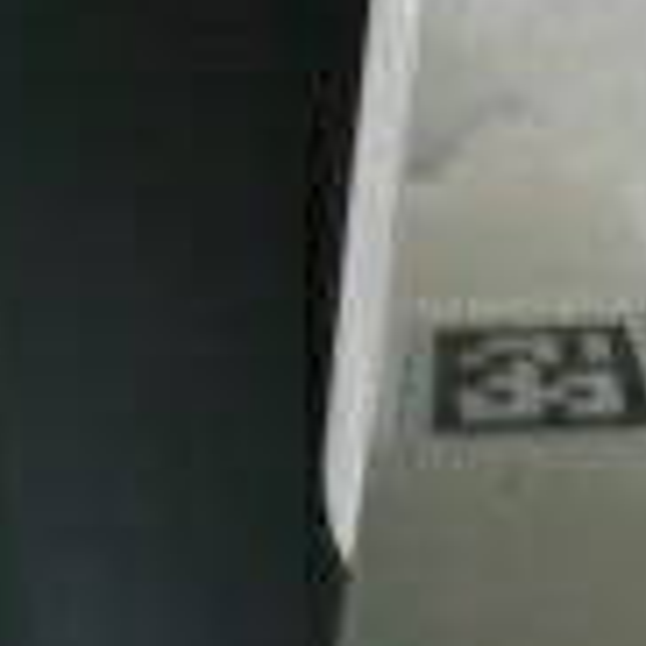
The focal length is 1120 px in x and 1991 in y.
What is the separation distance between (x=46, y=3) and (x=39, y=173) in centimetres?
1.6

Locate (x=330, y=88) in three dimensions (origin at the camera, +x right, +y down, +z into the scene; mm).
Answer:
(1, -22, 190)

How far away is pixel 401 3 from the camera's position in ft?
0.519

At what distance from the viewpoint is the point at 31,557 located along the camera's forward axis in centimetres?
21.2

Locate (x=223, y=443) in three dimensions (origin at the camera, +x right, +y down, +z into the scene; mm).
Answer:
(-17, 12, 203)

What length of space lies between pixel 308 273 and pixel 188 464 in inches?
1.18

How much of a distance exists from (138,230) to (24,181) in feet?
0.064

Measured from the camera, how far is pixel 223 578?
0.678 feet

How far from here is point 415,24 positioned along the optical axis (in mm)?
159

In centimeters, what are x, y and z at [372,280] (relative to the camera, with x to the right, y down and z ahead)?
(0.7, -0.4, 16.4)

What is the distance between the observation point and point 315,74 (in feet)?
0.624

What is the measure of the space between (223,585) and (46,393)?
36 mm

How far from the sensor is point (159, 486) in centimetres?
20.6

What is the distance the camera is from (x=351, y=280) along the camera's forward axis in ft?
0.540

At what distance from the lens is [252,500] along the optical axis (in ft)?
0.667

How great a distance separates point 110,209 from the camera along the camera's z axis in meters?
0.199

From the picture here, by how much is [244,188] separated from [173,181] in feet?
0.040

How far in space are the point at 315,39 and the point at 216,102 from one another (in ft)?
0.059
